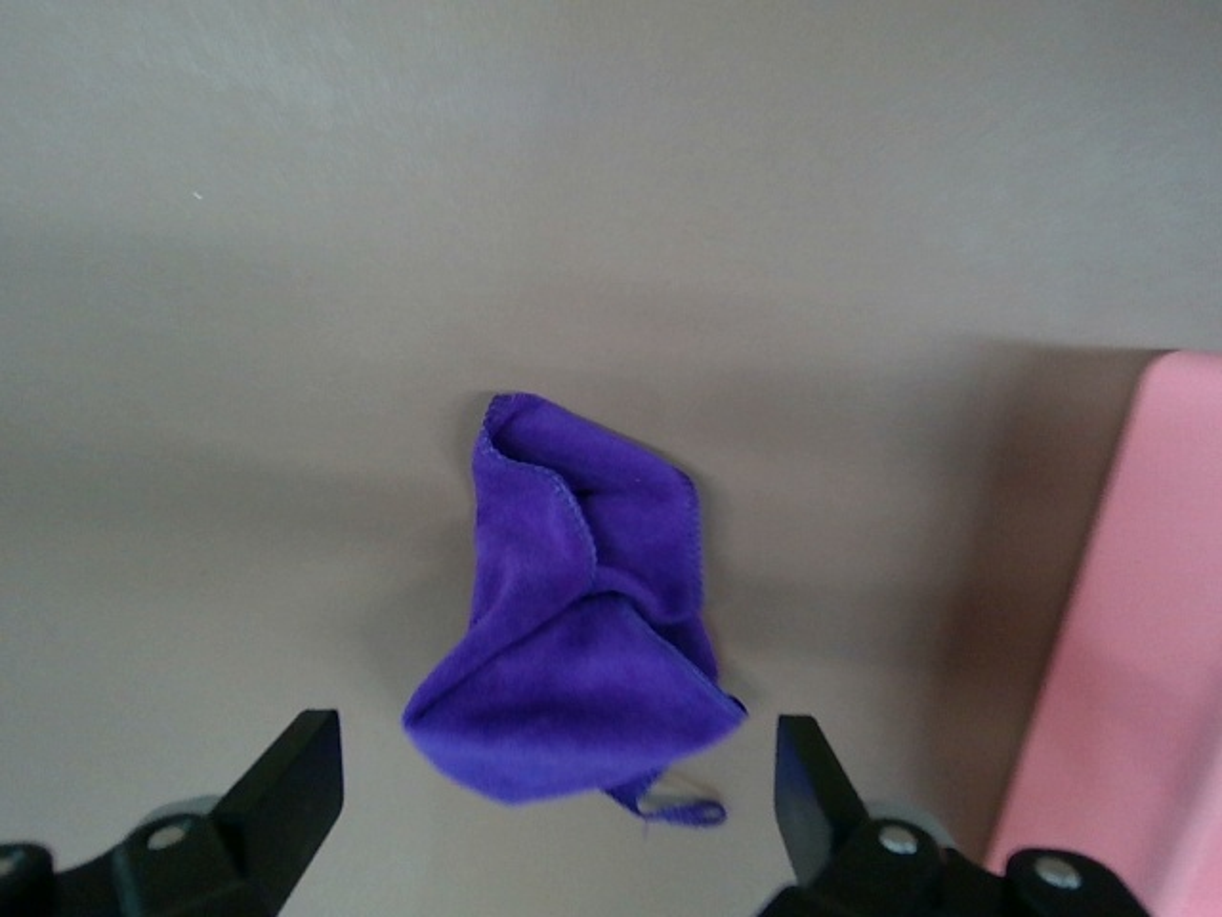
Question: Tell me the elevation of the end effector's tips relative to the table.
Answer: 15 cm

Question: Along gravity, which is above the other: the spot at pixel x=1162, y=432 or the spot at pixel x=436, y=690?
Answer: The spot at pixel x=436, y=690

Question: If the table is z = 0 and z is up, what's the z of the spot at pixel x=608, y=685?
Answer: 4 cm

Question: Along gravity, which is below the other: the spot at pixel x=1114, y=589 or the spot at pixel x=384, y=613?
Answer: The spot at pixel x=384, y=613

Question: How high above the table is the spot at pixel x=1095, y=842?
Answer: 6 cm

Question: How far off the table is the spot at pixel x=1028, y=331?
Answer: 0 cm

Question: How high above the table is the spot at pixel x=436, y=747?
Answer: 7 cm

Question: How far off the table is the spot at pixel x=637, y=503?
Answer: 2 cm

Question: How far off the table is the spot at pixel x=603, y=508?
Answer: 2 cm

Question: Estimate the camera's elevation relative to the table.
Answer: 29 cm

